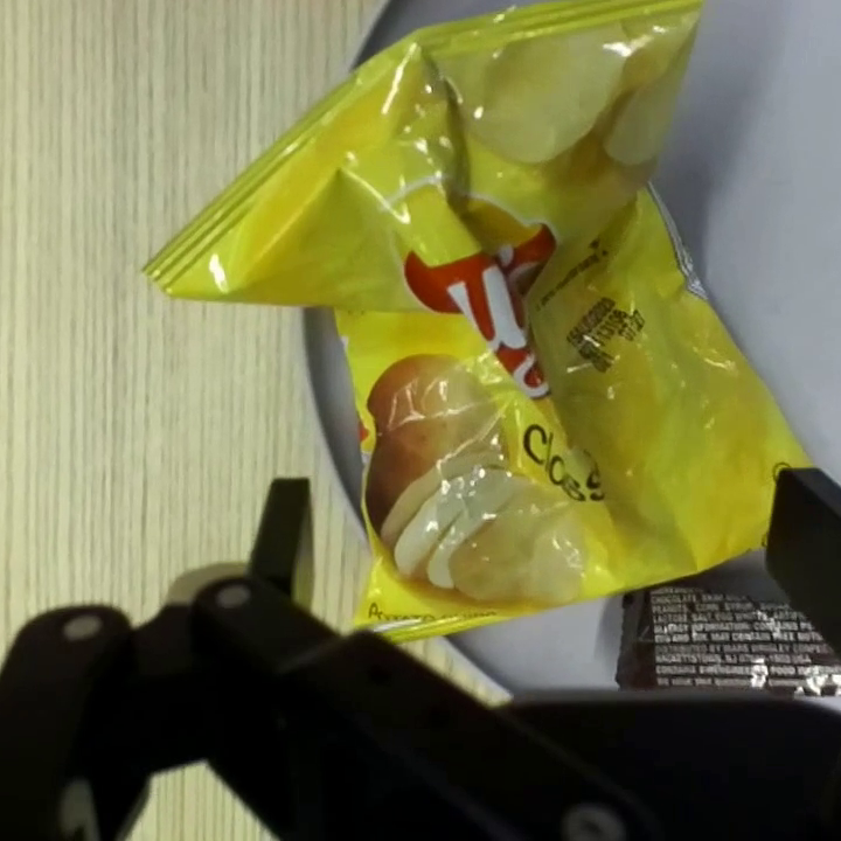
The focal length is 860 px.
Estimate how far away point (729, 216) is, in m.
0.226
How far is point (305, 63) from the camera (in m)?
0.246
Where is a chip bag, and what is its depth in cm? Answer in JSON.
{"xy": [449, 214], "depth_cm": 16.9}
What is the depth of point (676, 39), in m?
0.164
